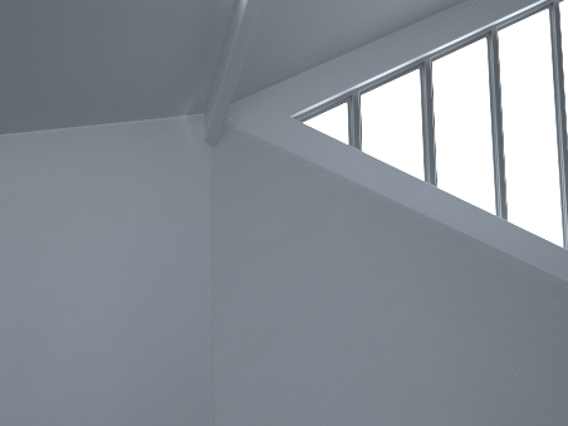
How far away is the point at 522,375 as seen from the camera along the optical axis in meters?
16.8

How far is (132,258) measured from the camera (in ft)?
45.3

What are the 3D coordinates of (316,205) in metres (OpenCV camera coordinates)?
(0.47, -0.11, 16.12)

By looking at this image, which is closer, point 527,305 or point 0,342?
point 0,342

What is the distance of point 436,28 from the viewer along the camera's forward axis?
1745cm

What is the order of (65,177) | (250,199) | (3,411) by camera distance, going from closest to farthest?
(3,411) < (65,177) < (250,199)

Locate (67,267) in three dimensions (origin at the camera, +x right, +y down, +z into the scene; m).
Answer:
(-2.37, 0.61, 12.67)

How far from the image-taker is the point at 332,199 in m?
16.2

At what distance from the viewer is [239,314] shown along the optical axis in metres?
15.4

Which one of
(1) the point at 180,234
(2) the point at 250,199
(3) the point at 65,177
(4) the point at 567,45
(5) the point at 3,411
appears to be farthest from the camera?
(4) the point at 567,45

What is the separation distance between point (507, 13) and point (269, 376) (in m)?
7.18

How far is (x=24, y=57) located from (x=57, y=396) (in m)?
3.57

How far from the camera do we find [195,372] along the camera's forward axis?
48.3ft

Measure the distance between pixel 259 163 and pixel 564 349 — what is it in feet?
18.5

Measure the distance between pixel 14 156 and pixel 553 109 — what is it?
9.85 metres

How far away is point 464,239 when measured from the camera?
16.9 meters

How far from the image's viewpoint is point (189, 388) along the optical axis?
14.5 meters

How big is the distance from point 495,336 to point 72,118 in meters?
7.28

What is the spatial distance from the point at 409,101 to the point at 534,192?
2.64m

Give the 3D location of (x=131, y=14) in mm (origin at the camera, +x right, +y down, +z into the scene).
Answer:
(-1648, -2166, 12656)

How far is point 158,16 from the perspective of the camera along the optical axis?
43.1 feet

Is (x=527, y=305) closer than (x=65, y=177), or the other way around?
(x=65, y=177)

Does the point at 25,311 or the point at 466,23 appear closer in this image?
the point at 25,311
